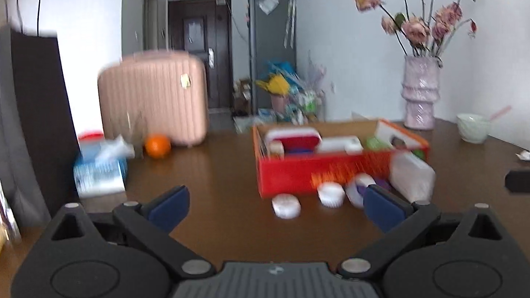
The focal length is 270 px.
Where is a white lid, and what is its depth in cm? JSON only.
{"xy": [286, 204], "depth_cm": 39.7}
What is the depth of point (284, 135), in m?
0.618
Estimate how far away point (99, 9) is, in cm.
227.6
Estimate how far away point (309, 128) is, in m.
0.644
